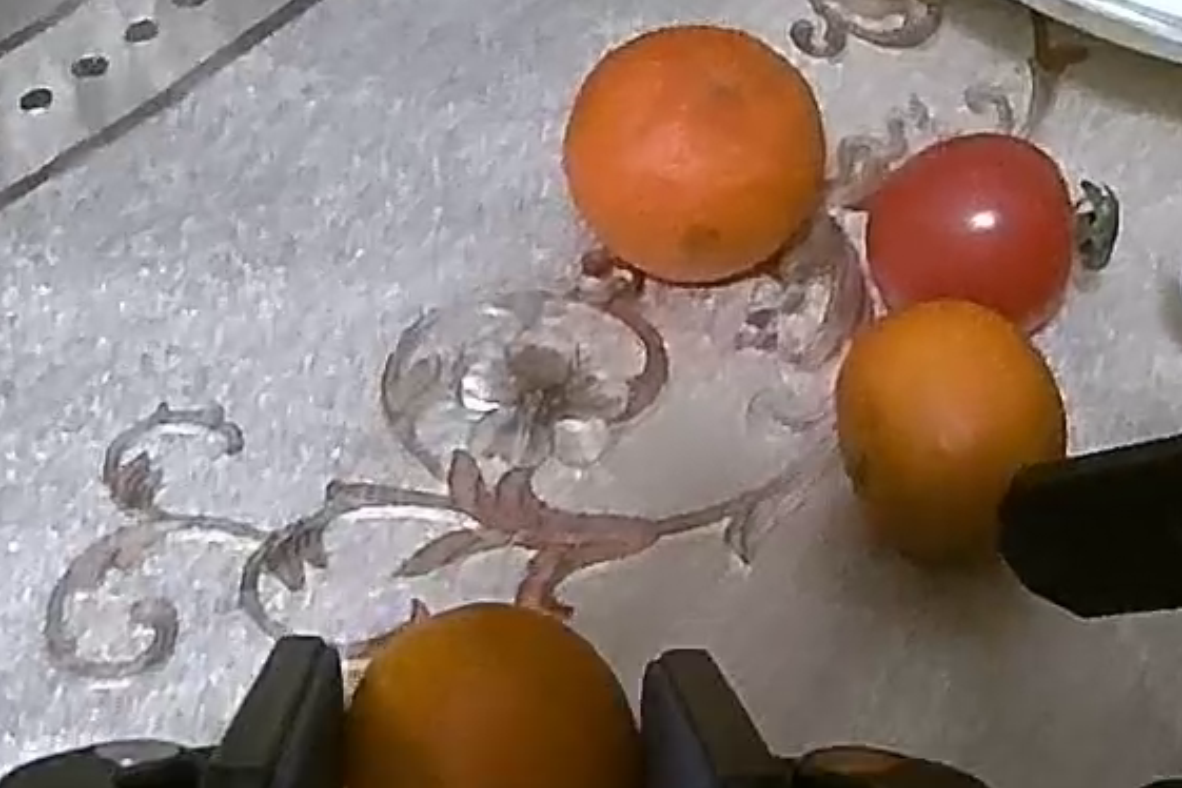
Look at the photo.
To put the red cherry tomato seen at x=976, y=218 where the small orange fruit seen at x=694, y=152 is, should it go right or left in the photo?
left
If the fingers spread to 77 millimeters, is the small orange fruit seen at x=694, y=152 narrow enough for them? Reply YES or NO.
YES.
